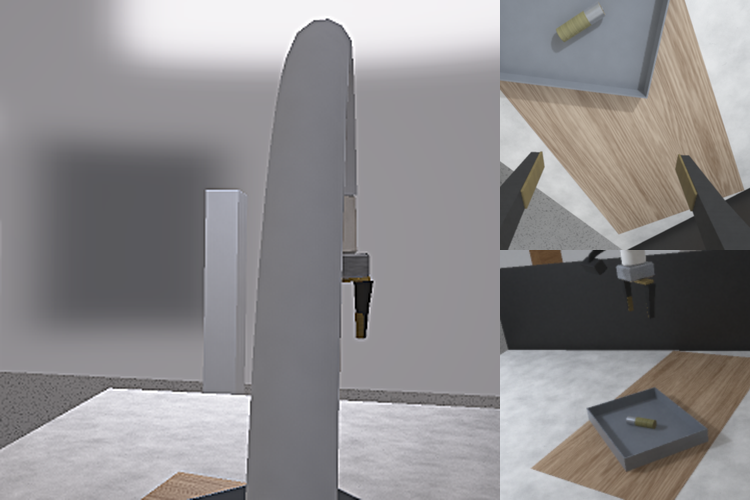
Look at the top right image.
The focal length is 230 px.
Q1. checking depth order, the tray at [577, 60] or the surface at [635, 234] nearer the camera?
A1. The tray at [577, 60].

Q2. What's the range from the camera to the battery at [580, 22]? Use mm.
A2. 308 millimetres.

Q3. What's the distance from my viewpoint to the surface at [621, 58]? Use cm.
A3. 35.7 centimetres.

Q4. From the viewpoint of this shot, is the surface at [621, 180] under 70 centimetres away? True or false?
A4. True.

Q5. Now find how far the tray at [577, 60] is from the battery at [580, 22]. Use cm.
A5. 6.2 centimetres.

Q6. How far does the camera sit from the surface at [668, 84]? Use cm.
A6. 38.6 centimetres.

